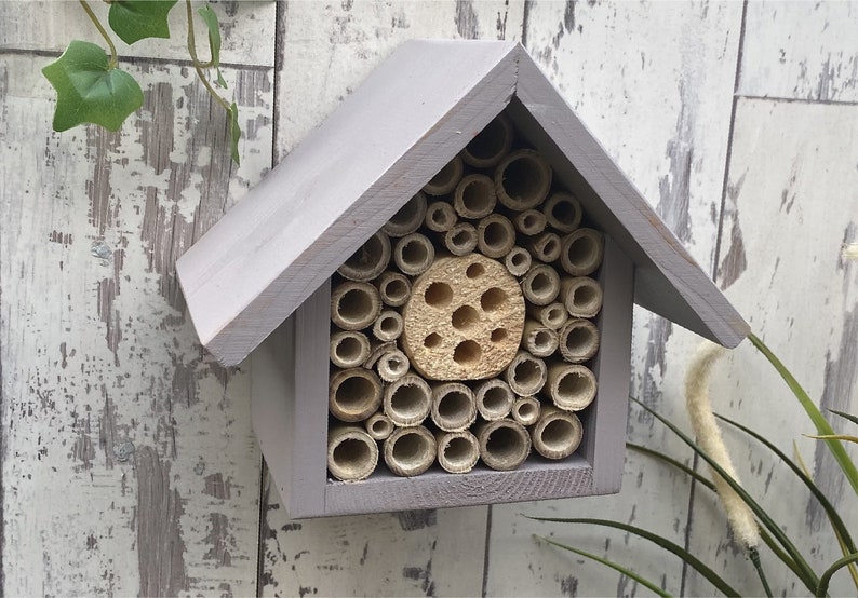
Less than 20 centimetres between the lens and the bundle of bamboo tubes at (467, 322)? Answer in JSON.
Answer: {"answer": false}
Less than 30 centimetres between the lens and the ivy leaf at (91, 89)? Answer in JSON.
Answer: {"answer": false}
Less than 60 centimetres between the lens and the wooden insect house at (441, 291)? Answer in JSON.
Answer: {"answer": true}
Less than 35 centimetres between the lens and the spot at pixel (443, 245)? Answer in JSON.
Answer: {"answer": false}
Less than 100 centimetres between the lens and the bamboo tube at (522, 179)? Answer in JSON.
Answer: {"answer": true}
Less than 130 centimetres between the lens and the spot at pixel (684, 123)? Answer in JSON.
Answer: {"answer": true}
